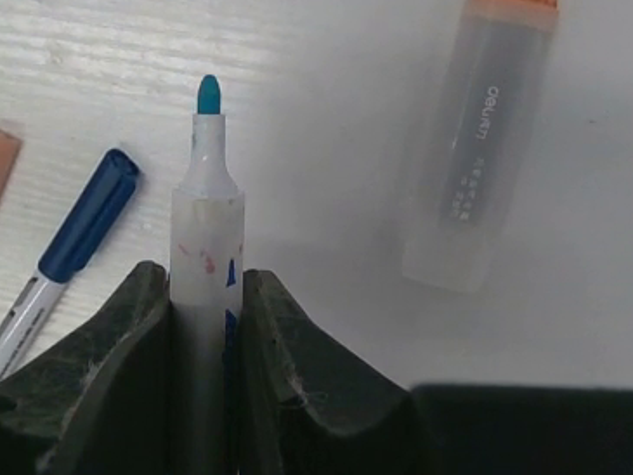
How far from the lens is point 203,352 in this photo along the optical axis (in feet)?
0.389

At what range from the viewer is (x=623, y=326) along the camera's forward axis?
0.698ft

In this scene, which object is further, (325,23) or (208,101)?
(325,23)

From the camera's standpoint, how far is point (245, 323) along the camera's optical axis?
0.112 m

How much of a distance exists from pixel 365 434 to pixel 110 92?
0.172 meters

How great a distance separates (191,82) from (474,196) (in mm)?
85

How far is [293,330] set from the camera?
0.333ft

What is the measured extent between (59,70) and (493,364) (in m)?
0.155

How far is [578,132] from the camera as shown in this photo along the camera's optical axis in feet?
0.659

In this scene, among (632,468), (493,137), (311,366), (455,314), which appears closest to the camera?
(632,468)

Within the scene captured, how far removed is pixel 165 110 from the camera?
19.4cm

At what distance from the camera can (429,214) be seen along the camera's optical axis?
198 mm

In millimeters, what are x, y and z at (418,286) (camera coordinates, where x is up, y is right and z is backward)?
(-14, 29, -208)

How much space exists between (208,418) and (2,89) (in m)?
0.128

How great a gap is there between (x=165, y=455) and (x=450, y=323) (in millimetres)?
112

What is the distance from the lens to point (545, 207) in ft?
0.671

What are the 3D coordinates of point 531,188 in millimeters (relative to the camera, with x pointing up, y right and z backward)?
(14, 60, -203)

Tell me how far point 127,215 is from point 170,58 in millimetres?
49

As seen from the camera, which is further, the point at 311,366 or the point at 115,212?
the point at 115,212

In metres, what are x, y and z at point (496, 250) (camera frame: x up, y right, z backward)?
(-0.003, 0.051, -0.206)

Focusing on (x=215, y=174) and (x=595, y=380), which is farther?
(x=595, y=380)

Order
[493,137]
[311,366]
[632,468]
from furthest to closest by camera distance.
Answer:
[493,137] > [311,366] > [632,468]

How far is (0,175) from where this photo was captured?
0.629 feet
